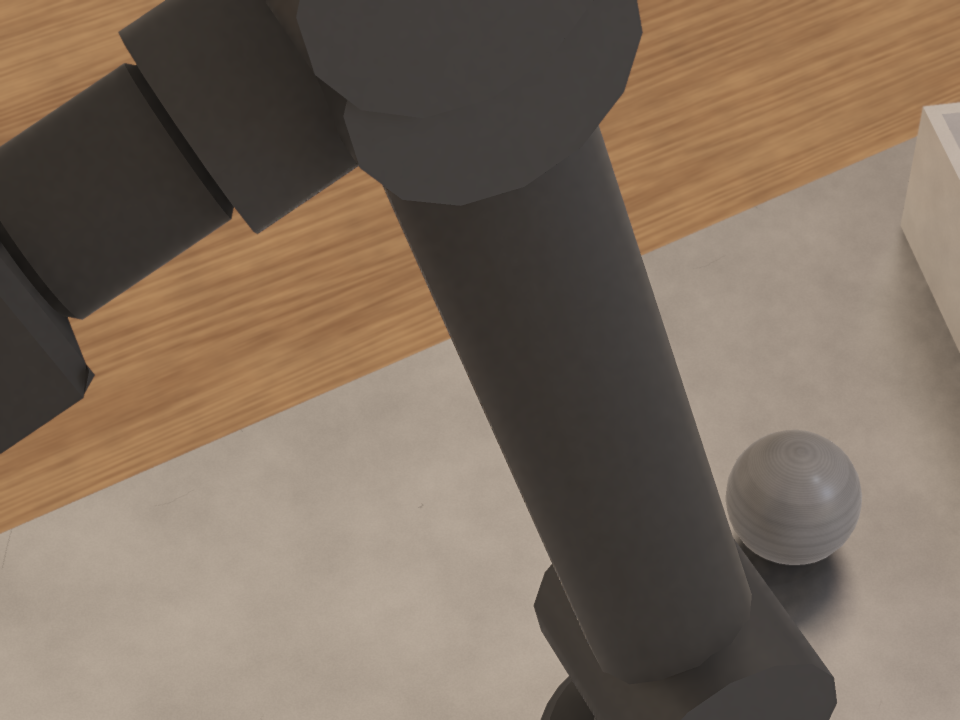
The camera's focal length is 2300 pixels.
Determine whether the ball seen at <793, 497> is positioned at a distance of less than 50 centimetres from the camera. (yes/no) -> No.
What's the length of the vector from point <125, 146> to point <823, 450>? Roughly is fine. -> Roughly 47 centimetres.
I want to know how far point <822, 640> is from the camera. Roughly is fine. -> Roughly 95 centimetres.
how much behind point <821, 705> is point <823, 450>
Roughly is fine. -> Roughly 14 centimetres.
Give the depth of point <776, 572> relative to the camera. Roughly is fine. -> Roughly 98 centimetres.
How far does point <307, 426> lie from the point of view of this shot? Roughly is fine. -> Roughly 103 centimetres.
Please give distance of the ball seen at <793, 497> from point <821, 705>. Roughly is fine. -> Roughly 14 centimetres.
